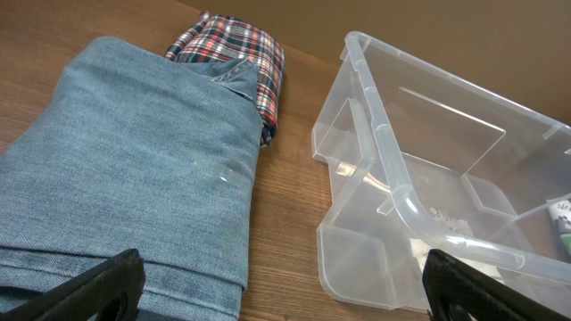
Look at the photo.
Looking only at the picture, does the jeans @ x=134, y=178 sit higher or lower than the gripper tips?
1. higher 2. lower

1

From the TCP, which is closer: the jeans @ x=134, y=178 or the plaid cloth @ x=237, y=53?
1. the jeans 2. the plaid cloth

1

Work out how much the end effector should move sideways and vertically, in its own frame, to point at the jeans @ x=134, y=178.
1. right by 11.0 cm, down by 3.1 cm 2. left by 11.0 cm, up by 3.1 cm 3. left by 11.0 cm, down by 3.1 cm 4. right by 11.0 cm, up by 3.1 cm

3

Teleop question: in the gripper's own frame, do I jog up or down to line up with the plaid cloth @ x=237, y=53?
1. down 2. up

2

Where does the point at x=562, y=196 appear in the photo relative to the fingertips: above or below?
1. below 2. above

2

